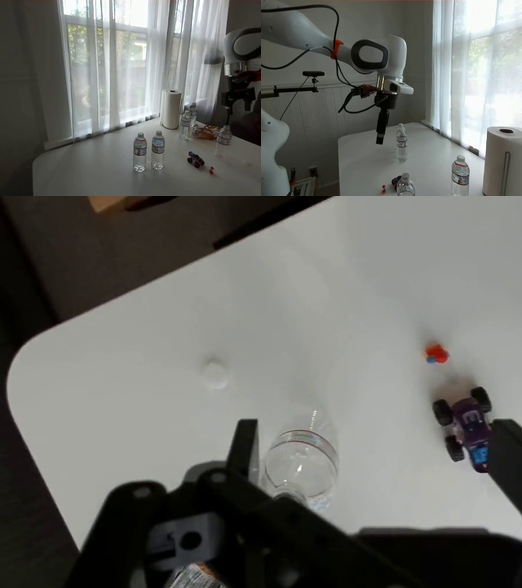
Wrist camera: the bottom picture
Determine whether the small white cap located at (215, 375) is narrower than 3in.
yes
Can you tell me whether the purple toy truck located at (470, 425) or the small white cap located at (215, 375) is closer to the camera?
the purple toy truck
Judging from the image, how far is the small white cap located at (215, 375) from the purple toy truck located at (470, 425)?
approx. 268mm
